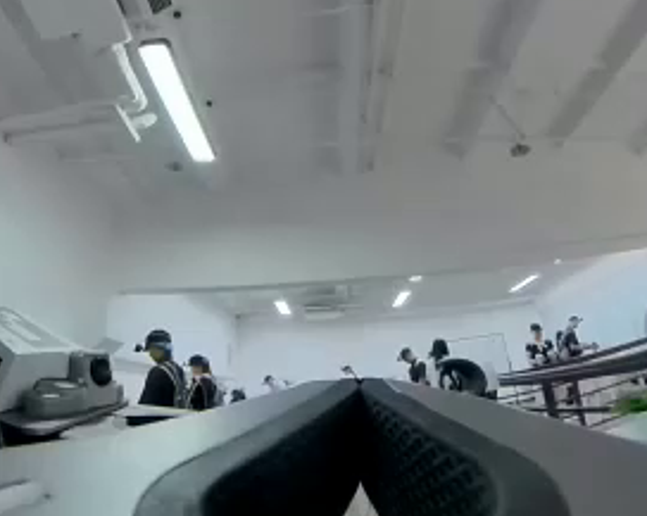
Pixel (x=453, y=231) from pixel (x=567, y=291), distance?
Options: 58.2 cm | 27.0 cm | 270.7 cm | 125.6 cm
270.7 cm
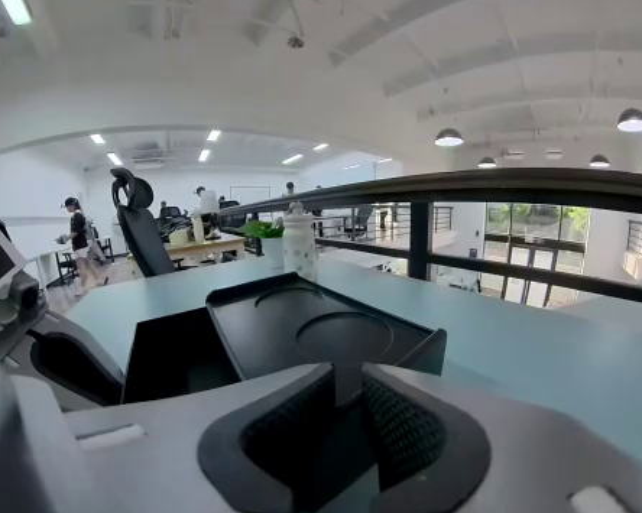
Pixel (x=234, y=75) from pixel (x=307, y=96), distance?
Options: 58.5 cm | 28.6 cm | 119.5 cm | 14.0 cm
119.5 cm
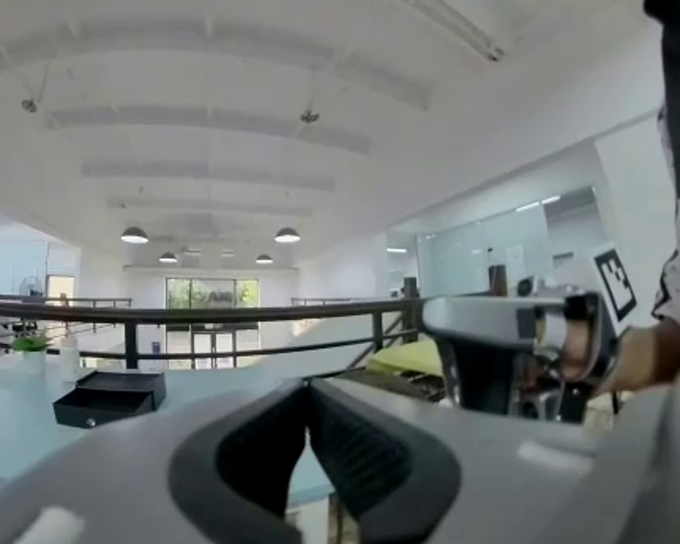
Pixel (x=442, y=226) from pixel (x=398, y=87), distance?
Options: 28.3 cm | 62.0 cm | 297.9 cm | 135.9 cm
297.9 cm
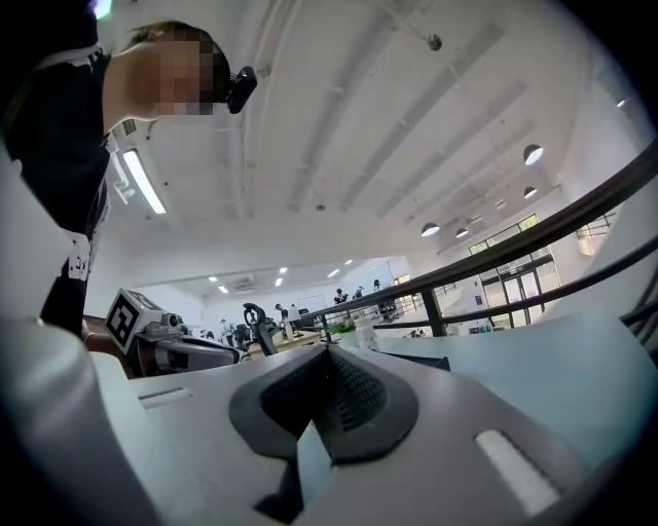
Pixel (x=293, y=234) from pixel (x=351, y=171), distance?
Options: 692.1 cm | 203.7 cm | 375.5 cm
203.7 cm
